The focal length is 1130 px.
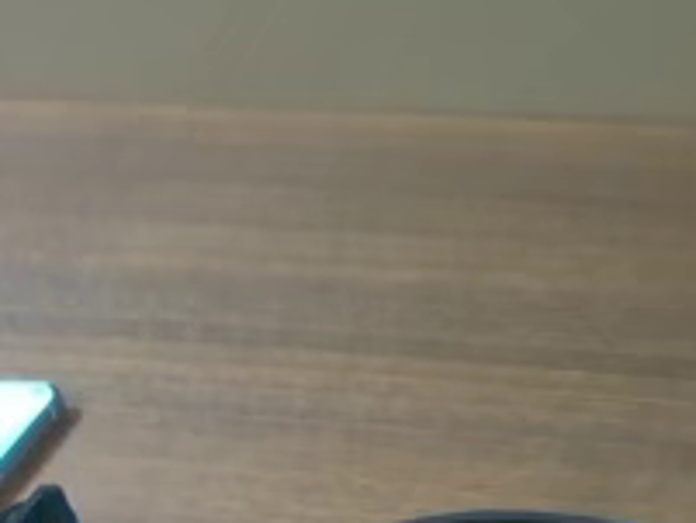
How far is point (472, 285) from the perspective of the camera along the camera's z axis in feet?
1.62

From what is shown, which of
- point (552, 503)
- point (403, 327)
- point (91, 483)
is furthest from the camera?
point (403, 327)

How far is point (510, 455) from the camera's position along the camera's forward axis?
39.4cm

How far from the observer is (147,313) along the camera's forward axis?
0.50m

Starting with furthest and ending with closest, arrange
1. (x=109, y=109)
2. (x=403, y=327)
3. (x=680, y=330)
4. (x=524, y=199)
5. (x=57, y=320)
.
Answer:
(x=109, y=109) > (x=524, y=199) > (x=57, y=320) > (x=403, y=327) > (x=680, y=330)

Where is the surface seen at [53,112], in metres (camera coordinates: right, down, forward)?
(-0.168, -0.090, 0.717)

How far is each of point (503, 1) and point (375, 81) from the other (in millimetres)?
92

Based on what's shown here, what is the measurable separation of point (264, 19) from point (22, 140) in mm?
149

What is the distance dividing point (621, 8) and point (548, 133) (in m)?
0.08

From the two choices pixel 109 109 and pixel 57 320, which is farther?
pixel 109 109

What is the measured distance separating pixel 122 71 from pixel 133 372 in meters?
0.29

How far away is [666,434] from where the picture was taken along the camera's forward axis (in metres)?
0.39

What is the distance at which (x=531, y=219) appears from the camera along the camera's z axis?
0.54 metres

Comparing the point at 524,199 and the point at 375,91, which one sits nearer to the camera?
the point at 524,199

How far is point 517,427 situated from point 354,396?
0.07m

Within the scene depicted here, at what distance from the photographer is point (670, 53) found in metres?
0.60

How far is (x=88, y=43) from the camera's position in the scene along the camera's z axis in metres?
0.71

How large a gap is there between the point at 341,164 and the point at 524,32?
12.6 cm

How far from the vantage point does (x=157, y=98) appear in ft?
2.33

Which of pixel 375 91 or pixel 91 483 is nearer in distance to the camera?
pixel 91 483

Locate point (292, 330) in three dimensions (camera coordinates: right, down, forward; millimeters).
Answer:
(-20, 27, 480)

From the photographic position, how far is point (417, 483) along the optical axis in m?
0.39

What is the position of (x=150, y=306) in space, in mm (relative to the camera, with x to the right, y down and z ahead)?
(-79, 18, 510)
